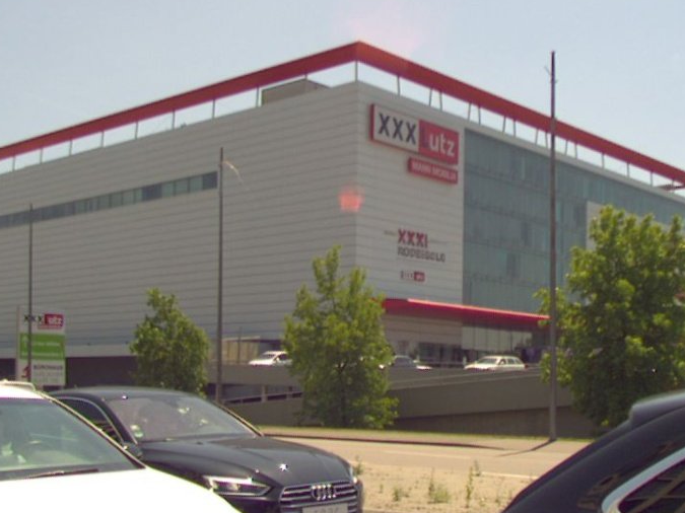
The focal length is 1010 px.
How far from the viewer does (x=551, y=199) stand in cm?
3123

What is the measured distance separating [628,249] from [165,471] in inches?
1228

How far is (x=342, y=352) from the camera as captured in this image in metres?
41.9

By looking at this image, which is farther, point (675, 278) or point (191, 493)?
point (675, 278)

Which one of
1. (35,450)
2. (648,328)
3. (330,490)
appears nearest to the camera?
(35,450)

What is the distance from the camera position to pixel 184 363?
5063cm

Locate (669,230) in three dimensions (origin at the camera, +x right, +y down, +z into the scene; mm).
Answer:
(10804, -769, 34246)

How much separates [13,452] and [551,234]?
86.1ft

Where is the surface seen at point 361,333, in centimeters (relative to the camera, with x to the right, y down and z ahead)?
(81, 315, 4244)

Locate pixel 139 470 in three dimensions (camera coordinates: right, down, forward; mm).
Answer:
(-1105, 1132, 5395)

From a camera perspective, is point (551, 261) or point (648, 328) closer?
point (551, 261)

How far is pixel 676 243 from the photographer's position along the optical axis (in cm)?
3417

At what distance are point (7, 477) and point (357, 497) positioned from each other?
360cm

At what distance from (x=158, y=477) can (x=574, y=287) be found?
31509 mm

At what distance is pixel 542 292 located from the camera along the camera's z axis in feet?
119

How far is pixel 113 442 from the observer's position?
5812 millimetres

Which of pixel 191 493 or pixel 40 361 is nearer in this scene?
pixel 191 493

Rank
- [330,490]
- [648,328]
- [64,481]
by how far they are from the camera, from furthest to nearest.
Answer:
1. [648,328]
2. [330,490]
3. [64,481]

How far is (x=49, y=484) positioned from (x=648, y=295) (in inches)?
1272

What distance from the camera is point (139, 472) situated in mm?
5337

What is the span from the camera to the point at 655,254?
34.7 meters

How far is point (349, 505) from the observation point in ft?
25.2

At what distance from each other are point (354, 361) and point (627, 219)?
42.4 ft
